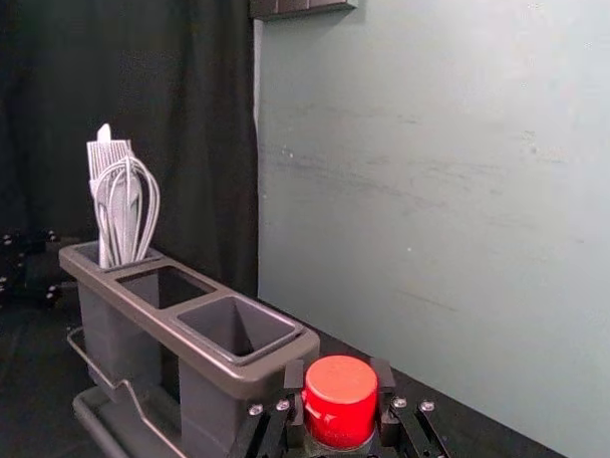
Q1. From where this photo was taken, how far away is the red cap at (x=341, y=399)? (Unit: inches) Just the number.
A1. 5.3

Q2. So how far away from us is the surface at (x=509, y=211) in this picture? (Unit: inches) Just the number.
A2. 24.2

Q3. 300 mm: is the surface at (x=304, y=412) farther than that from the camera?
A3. no

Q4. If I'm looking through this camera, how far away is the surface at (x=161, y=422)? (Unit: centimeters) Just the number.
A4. 35.2

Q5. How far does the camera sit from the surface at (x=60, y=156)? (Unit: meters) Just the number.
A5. 0.804

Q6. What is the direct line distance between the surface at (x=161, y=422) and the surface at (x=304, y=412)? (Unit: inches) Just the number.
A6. 10.6

